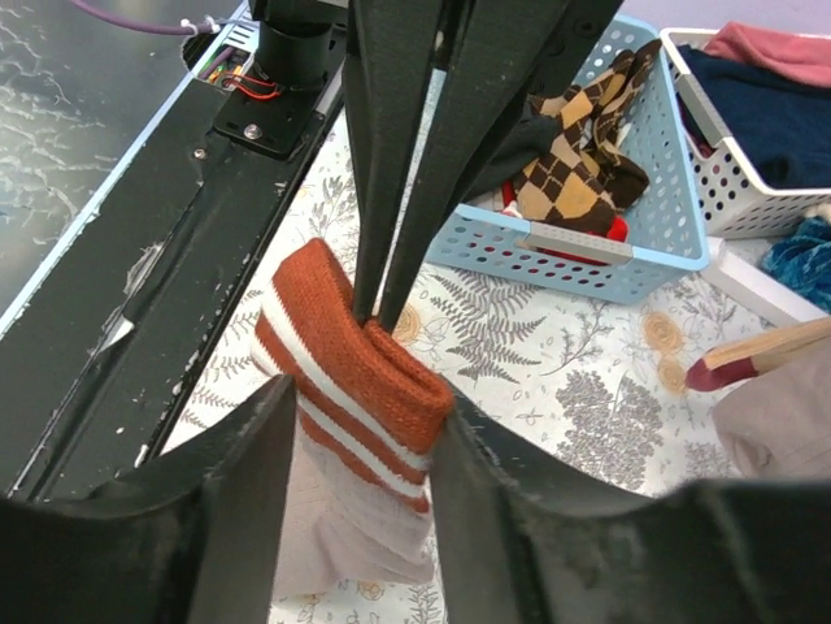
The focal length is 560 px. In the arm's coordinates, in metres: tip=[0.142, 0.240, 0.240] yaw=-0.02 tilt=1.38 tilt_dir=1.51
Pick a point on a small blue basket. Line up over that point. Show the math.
Small blue basket: at (490, 243)
Going straight down, the gripper lands at: (356, 387)
Error right in the picture ≈ 0.139 m
Error up in the picture ≈ 0.199 m
Picture right, in the arm's axes = (cos(yaw), sin(yaw)) = (cos(-0.02), sin(-0.02)) = (1.000, -0.020)
Picture up, in the arm's axes = (-sin(yaw), cos(yaw)) = (0.020, 1.000)
Move = error right · picture right + error up · picture up = 0.139 · (1.000, -0.020) + 0.199 · (0.020, 1.000) = (0.143, 0.196) m
Target = tip + move = (0.142, 0.240) + (0.143, 0.196) = (0.285, 0.436) m
Distance to move = √(0.143² + 0.196²) = 0.243 m
Lined up to begin with (within 0.02 m)? 0.243 ≥ 0.02, so no
